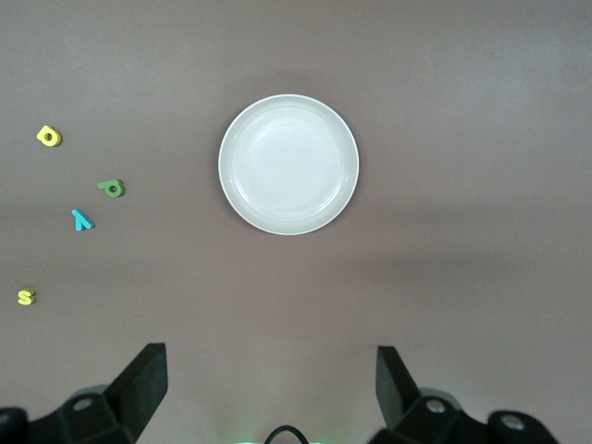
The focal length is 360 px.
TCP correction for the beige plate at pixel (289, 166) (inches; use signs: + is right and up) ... (0, 4)
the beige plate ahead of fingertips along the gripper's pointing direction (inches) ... 15
